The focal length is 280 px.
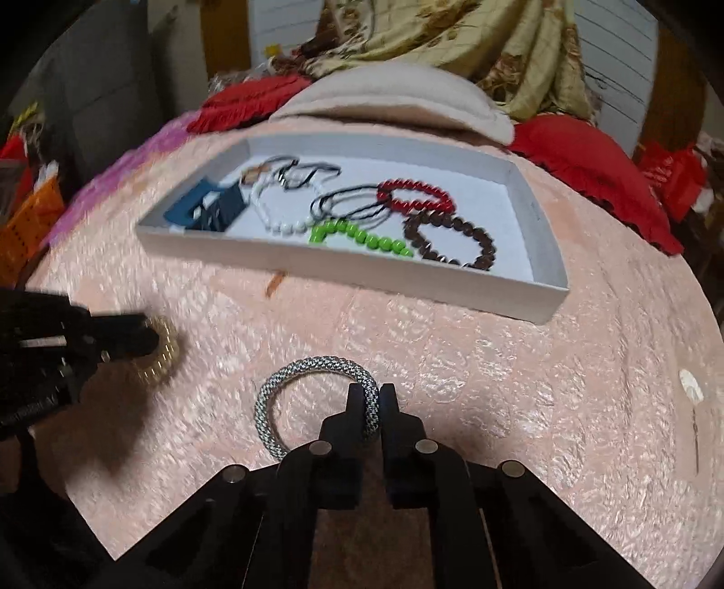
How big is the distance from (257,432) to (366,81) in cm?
51.4

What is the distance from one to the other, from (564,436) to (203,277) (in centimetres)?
25.2

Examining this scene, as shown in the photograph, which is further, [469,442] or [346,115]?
[346,115]

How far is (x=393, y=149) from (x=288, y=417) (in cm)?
29.2

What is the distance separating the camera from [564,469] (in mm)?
101

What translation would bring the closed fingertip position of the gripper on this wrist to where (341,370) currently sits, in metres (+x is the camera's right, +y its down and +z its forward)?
(-0.012, -0.013, 0.002)

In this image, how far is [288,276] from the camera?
17.7 centimetres

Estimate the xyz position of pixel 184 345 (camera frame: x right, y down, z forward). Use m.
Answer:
(-0.110, 0.014, 0.145)

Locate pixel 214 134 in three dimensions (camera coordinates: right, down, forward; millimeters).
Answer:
(-317, -396, 430)

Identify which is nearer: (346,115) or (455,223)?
(455,223)

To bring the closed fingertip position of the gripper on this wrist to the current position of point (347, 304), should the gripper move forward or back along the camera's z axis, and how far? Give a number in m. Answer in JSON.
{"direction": "forward", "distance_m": 0.033}

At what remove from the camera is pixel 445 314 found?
159 millimetres

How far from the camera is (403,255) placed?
0.18m

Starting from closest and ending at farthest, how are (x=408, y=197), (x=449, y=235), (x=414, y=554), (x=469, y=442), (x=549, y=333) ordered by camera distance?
(x=414, y=554), (x=469, y=442), (x=549, y=333), (x=449, y=235), (x=408, y=197)

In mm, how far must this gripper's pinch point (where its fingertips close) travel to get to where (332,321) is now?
48

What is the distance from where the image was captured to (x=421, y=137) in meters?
0.35

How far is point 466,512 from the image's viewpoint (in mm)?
52

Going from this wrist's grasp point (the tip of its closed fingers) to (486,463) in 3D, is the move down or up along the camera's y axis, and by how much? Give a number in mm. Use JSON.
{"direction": "down", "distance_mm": 29}

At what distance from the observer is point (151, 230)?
0.558ft

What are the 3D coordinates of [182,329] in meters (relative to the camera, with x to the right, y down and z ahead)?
(-0.116, 0.005, 0.151)

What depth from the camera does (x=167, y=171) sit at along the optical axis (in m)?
0.33

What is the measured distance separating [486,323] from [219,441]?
0.522 feet

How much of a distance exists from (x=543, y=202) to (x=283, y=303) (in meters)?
0.30

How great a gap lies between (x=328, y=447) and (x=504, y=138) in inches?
17.09

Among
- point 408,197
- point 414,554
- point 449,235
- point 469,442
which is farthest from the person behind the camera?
point 408,197

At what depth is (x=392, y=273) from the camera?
0.15 m

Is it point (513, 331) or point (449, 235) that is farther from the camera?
point (449, 235)
